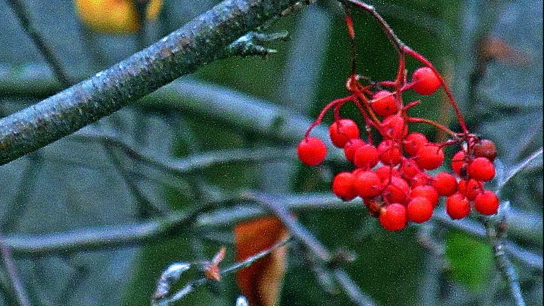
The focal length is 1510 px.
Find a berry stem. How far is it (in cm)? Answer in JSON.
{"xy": [392, 41], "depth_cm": 53.1}
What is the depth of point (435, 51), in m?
0.895
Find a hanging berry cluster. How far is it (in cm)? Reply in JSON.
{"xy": [402, 142], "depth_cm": 57.6}
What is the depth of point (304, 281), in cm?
99.7
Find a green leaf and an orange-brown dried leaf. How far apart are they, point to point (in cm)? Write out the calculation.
Green leaf: at (468, 261), depth ~ 86.7 cm
Orange-brown dried leaf: at (264, 268), depth ~ 85.6 cm
Difference across the image ~ 11.9 cm
Depth difference = 86.7 - 85.6 = 1.1 cm
Distance = sqrt(difference across the image**2 + depth difference**2) = sqrt(11.9**2 + 1.1**2) = 12.0 cm
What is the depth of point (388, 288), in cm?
95.5
